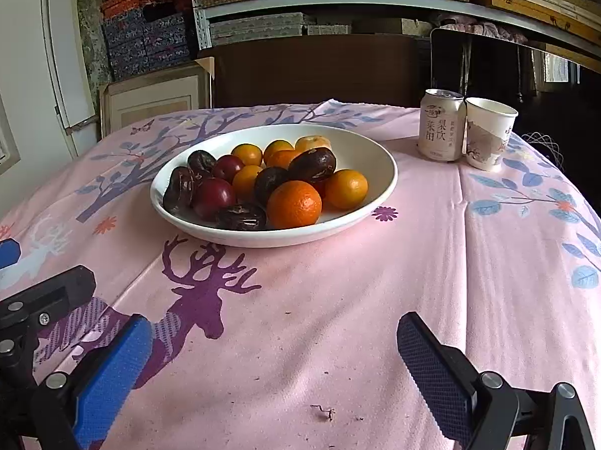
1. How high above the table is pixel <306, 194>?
Relative to the table, the height of pixel <306, 194> is 43 millimeters.
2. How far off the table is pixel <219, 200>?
Pixel <219, 200> is 32 millimeters above the table.
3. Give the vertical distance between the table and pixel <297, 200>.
Relative to the table, the height of pixel <297, 200> is 41 millimeters.
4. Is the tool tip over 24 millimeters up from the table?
Yes.
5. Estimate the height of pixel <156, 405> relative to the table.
Relative to the table, the height of pixel <156, 405> is 0 millimeters.
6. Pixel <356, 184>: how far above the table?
Measured up from the table, pixel <356, 184> is at 33 millimeters.
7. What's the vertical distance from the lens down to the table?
The camera is 167 millimeters above the table.
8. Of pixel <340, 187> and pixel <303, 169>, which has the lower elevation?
The one that's lower is pixel <340, 187>.
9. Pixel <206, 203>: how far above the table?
Relative to the table, the height of pixel <206, 203> is 31 millimeters.
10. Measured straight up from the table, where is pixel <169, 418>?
Relative to the table, the height of pixel <169, 418> is 0 millimeters.
